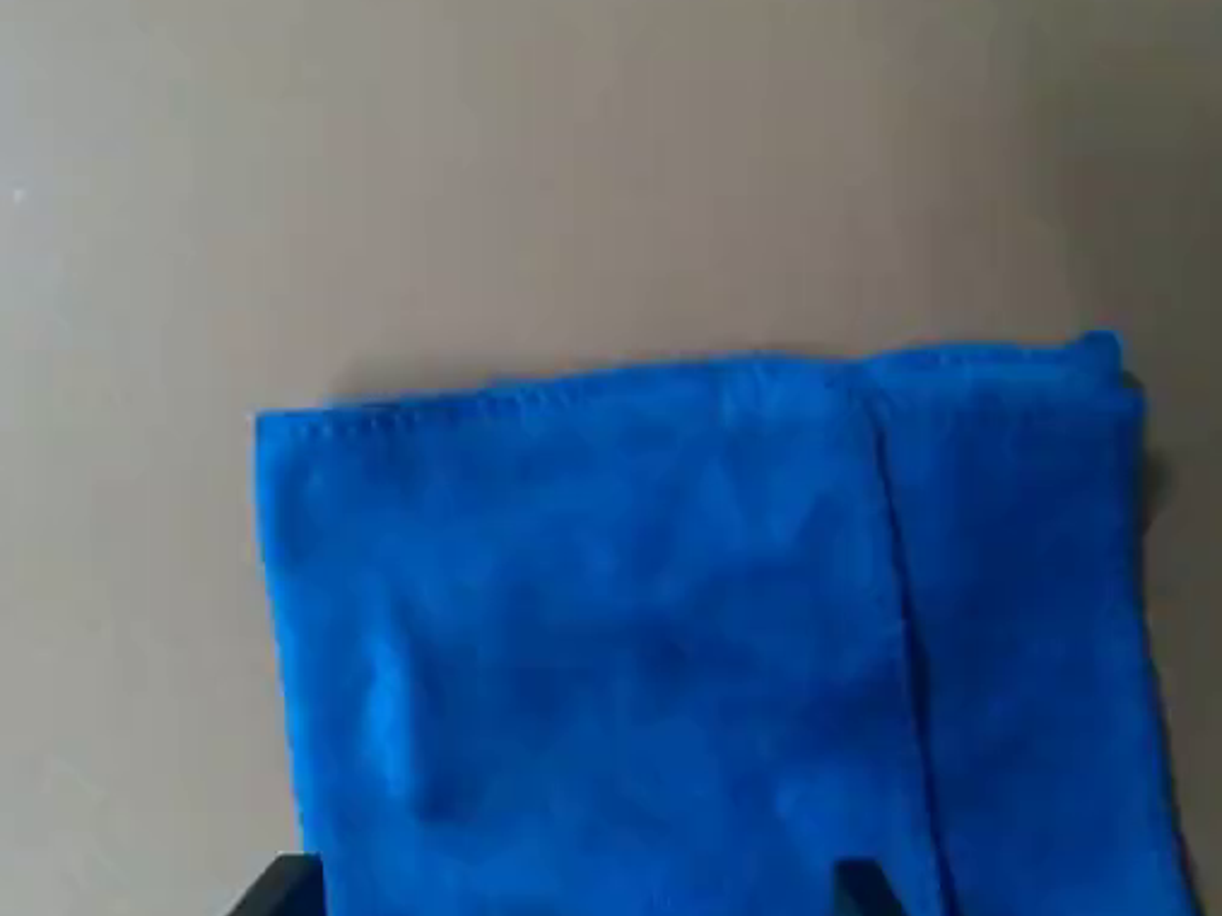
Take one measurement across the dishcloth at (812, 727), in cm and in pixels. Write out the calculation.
Physical size ~ 16.9 cm
Endpoints: (292, 788), (1154, 687)
Apparent size = sqrt((1154 - 292)**2 + (788 - 687)**2) = 868 px
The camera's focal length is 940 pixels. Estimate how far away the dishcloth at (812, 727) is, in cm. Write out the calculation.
Depth = focal length * physical size / apparent size = 940 * 16.9 / 868 = 18.3 cm
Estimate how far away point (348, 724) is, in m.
0.171
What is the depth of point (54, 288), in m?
0.182
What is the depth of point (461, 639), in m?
0.175
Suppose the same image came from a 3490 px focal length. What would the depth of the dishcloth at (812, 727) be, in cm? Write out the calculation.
Depth = focal length * physical size / apparent size = 3490 * 16.9 / 868 = 68.0 cm
